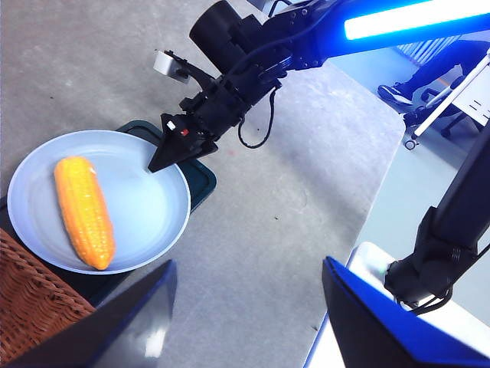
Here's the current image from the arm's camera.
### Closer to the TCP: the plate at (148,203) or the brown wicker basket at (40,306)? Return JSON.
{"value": "brown wicker basket"}

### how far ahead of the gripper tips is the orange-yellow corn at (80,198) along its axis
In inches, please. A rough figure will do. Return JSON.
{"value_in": 10}

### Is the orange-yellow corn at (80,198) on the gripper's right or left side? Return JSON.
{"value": "left"}

